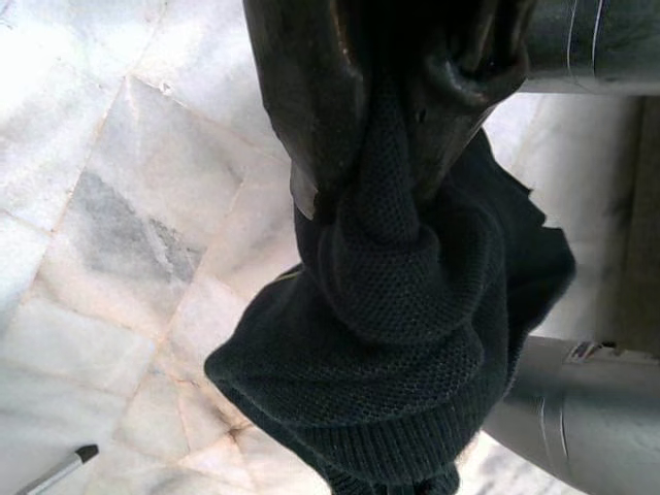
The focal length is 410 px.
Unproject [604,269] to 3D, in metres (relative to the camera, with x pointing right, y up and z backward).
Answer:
(0.604, -0.037, -0.906)

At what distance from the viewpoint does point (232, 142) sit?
727 millimetres

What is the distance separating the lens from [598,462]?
0.774 ft

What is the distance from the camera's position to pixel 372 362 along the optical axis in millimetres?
65

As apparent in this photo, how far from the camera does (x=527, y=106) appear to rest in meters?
0.808

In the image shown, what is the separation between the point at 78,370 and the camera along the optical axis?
79.1cm

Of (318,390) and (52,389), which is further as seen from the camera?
(52,389)

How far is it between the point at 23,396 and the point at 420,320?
3.242 feet

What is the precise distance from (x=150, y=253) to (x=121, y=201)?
10.3 cm

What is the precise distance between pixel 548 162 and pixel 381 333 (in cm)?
91.3

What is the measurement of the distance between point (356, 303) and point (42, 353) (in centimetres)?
91.7

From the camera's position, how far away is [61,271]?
0.738 meters

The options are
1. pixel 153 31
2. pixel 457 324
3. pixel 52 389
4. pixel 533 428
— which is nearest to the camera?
pixel 457 324

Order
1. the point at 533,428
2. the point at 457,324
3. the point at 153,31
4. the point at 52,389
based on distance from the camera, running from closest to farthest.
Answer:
1. the point at 457,324
2. the point at 533,428
3. the point at 153,31
4. the point at 52,389

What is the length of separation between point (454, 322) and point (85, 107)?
792 millimetres

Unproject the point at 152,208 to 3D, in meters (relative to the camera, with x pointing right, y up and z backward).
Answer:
(-0.321, 0.079, -0.736)

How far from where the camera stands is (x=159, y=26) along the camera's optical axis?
66.6 centimetres

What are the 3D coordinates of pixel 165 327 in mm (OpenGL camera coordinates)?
(-322, -144, -796)

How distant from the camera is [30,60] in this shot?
0.651 meters

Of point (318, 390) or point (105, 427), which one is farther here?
point (105, 427)

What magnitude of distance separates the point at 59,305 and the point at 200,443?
1.314 ft

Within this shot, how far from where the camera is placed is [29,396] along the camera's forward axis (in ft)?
2.596

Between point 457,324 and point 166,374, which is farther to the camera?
point 166,374
